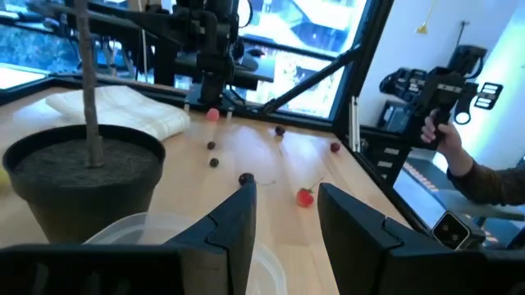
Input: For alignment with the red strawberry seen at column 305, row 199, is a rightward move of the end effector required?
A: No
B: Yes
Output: B
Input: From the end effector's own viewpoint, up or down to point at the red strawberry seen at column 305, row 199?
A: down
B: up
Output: A
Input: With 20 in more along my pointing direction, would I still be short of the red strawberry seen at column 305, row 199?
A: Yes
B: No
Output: B
